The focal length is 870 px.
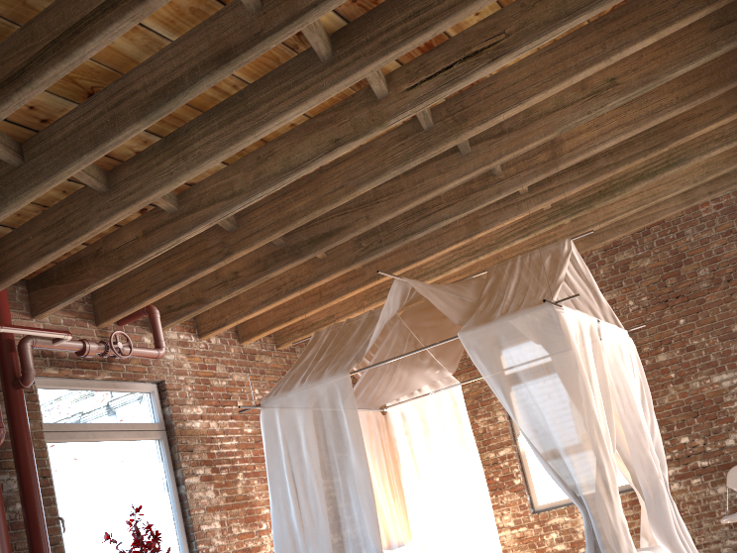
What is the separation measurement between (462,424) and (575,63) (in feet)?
10.5

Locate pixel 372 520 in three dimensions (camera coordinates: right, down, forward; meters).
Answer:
(0.03, 1.54, 5.41)

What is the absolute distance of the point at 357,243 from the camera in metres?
7.17

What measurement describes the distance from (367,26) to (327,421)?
8.22 feet

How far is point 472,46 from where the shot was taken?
490cm

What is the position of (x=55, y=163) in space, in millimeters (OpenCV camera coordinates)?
(-1596, -566, 4672)

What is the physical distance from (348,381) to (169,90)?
2213 mm

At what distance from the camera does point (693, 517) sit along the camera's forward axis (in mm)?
7750

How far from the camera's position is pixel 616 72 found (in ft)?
18.7

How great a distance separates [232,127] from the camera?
4.89 m

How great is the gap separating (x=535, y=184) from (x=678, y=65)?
179 centimetres

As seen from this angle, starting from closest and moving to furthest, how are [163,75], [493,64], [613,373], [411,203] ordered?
[163,75] → [493,64] → [613,373] → [411,203]

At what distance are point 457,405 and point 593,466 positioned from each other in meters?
2.45

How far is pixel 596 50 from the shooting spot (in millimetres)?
5157

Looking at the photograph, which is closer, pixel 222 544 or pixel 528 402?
pixel 528 402

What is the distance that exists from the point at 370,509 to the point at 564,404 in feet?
4.64

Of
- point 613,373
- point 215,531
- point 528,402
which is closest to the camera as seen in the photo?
point 528,402

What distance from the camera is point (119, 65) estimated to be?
443 centimetres

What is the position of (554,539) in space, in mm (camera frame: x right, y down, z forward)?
(1854, 2601, 8364)

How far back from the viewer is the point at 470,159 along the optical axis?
6116mm

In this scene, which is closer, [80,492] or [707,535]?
[80,492]

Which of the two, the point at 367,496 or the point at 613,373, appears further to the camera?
the point at 613,373

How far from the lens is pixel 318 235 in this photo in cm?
665
